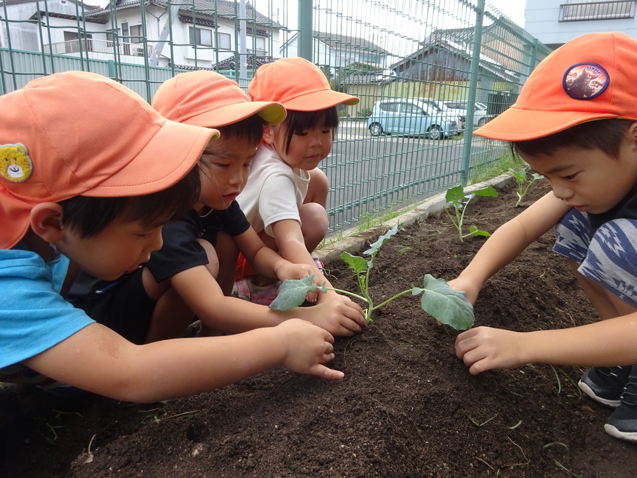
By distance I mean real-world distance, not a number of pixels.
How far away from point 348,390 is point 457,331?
0.51 m

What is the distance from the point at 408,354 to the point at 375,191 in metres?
2.35

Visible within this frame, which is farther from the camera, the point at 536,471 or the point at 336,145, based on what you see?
the point at 336,145

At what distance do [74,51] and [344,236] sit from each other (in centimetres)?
171

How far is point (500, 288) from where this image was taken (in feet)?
5.96

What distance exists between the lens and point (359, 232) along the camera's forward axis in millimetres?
2798

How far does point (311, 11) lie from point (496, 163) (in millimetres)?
4227

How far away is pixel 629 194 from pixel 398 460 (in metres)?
1.02

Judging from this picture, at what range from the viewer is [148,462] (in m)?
1.02

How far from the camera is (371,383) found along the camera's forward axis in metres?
1.25

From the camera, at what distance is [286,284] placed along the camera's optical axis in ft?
4.41

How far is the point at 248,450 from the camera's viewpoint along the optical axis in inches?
40.6

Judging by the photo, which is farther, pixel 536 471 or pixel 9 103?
pixel 536 471

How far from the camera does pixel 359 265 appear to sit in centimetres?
167

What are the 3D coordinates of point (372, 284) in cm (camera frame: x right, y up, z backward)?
(23, -20, -202)

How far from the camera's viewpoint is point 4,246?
957 millimetres

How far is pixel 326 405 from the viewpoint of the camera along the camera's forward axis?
45.3 inches

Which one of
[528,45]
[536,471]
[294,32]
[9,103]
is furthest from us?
[528,45]

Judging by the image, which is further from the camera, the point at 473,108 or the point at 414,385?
the point at 473,108

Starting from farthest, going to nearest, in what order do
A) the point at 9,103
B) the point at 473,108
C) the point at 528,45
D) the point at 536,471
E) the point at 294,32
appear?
the point at 528,45 > the point at 473,108 > the point at 294,32 > the point at 536,471 > the point at 9,103

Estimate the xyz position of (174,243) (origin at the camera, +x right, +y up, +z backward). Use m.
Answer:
(-0.42, -0.01, -1.34)

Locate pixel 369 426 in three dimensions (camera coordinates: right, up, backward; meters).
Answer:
(0.12, -0.43, -1.08)

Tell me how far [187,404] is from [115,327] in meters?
0.37
